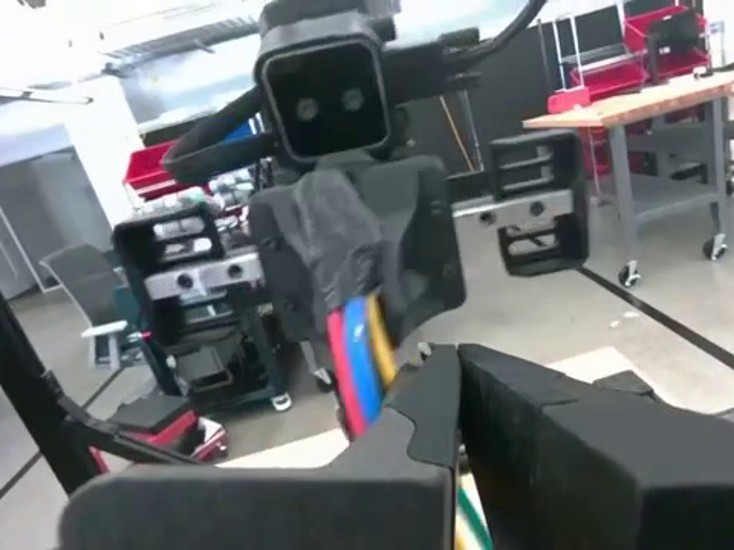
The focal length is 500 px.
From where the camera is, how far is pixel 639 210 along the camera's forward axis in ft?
9.411

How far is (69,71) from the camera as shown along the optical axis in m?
4.963

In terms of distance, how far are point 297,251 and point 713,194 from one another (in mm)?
3410

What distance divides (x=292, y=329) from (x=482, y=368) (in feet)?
0.383

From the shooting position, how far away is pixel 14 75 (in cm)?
473.7

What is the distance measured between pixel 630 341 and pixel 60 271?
2974 mm

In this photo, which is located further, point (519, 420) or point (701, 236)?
point (701, 236)

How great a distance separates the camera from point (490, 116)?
448.2 cm

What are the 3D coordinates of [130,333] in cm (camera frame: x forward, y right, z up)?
(258.3, -118.2, -29.7)

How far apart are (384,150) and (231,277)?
82mm

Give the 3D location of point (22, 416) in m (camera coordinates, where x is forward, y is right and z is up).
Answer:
(0.596, -0.394, -0.163)

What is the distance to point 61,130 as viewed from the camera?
16.915 feet

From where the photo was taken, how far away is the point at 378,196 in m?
0.177

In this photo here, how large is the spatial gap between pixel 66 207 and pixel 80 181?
0.305 metres

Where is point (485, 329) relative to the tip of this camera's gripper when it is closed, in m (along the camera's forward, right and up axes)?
(2.748, 0.680, -0.300)

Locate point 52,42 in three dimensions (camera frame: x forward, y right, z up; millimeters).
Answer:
(4543, -2735, 2040)

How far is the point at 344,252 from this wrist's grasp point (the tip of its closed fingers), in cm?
3.8

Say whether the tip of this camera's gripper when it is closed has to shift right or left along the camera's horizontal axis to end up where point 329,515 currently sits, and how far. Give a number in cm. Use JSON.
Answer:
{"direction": "left", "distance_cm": 2.3}

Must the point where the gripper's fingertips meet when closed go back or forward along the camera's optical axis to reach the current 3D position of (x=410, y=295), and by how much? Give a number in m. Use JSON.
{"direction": "forward", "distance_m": 0.055}

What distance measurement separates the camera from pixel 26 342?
595mm

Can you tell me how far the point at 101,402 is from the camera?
130.91 inches

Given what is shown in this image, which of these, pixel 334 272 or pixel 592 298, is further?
pixel 592 298

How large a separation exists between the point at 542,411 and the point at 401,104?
172 mm

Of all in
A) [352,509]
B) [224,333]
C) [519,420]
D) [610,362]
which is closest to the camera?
[352,509]

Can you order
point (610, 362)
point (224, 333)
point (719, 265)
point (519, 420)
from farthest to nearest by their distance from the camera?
1. point (719, 265)
2. point (610, 362)
3. point (224, 333)
4. point (519, 420)

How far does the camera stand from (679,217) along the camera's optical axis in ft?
11.757
